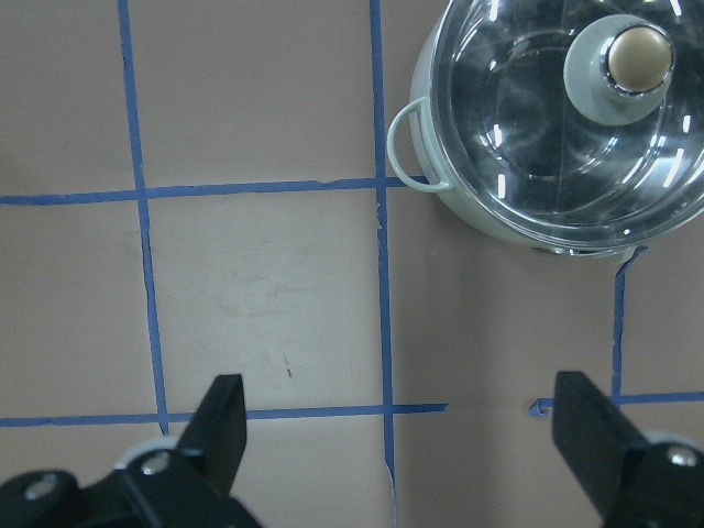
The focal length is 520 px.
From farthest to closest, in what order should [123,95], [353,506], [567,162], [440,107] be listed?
1. [353,506]
2. [123,95]
3. [567,162]
4. [440,107]

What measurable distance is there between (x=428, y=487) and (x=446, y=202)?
0.308 meters

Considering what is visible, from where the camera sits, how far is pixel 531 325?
52.6cm

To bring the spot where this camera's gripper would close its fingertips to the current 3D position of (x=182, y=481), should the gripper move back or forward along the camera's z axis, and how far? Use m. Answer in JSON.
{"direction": "back", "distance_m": 0.065}

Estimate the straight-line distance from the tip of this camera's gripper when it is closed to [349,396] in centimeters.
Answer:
39.3

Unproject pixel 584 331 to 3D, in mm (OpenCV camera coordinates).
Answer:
(229, 71, 526)

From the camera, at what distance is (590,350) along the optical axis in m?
0.529

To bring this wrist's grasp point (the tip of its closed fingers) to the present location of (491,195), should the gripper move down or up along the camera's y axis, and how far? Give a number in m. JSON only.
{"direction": "up", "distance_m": 0.088}

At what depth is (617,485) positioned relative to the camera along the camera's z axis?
0.108 m

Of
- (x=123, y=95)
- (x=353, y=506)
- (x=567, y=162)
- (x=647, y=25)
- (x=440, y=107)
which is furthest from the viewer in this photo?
(x=353, y=506)

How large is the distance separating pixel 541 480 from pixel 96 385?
482 mm

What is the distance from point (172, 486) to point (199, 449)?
16 mm

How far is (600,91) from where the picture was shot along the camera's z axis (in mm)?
322

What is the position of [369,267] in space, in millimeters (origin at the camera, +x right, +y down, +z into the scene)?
(8, 6, 520)

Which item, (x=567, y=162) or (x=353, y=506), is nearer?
(x=567, y=162)

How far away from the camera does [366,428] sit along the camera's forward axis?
543 mm

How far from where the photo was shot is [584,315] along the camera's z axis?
524mm

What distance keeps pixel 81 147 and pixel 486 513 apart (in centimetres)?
56.3

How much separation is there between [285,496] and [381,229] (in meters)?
0.306

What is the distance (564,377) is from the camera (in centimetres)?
13.8

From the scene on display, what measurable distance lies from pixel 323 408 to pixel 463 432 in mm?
149

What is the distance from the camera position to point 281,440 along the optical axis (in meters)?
0.545

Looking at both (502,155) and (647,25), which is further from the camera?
(502,155)

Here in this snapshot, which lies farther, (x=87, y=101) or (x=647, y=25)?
(x=87, y=101)

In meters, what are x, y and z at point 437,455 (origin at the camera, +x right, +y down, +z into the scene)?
(0.081, 0.206, 0.546)

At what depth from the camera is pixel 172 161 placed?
19.92 inches

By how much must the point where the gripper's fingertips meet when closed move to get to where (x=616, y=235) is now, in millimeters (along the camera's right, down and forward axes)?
(177, -58, 221)
